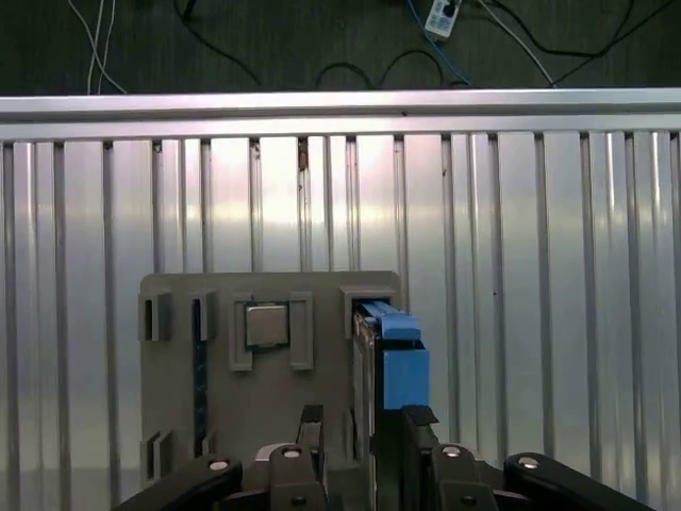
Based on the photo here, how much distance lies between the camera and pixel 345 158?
1.152 ft

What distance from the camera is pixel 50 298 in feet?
1.120

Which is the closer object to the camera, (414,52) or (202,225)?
(202,225)

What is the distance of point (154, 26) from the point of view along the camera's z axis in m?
1.189

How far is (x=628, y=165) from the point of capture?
1.188ft

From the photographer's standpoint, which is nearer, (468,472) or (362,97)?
(468,472)

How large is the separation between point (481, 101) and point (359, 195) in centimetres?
13.0

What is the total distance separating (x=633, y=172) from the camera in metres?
0.361

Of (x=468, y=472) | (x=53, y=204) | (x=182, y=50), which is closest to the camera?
(x=468, y=472)

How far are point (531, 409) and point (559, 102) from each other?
260 mm

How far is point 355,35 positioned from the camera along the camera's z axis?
3.956 feet

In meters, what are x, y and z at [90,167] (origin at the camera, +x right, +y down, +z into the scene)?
(-0.204, -0.076, 0.345)

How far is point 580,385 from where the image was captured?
35.3cm

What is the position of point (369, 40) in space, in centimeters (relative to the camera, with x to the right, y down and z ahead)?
(9.1, -63.1, 120.7)

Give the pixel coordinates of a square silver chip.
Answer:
[266,326]

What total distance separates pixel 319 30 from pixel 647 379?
46.52 inches

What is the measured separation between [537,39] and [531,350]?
1213 mm

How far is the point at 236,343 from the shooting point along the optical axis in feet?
1.079
